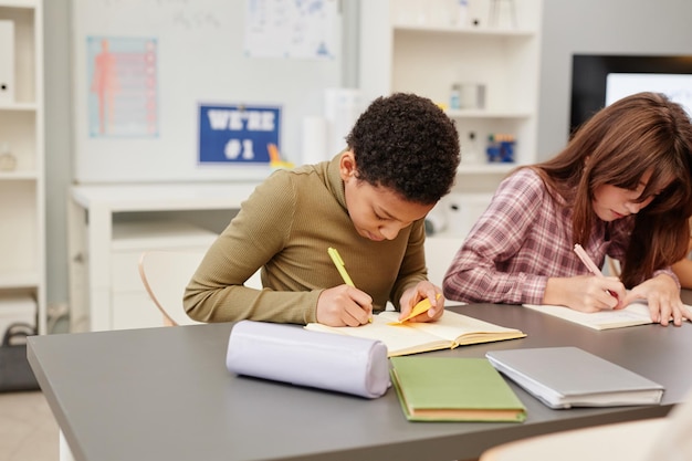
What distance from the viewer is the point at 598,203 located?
175 cm

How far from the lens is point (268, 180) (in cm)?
148

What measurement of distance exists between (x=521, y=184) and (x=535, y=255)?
158 mm

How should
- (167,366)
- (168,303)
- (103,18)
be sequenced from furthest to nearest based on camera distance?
1. (103,18)
2. (168,303)
3. (167,366)

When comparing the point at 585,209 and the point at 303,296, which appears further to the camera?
the point at 585,209

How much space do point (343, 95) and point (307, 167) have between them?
180 centimetres

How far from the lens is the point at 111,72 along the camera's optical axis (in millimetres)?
3121

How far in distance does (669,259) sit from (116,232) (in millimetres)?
1864

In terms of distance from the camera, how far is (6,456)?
2.33m

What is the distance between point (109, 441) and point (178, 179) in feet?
8.33

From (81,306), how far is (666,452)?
2.83m

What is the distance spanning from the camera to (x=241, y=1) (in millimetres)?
3303

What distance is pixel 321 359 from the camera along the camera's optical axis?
3.25 ft

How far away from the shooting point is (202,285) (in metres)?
1.41

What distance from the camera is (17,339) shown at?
2.85 metres

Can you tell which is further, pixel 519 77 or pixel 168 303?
pixel 519 77

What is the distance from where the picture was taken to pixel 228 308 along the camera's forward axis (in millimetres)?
1383

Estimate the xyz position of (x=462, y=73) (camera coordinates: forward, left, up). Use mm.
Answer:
(3680, -510, 686)

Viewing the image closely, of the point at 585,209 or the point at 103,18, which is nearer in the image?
the point at 585,209

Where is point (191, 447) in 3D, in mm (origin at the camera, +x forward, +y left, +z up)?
(824, 151, -212)

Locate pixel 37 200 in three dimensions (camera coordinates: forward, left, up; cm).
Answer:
(307, 113, 11)

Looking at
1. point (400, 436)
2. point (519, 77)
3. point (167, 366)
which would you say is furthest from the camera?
point (519, 77)

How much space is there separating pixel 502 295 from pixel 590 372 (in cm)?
52
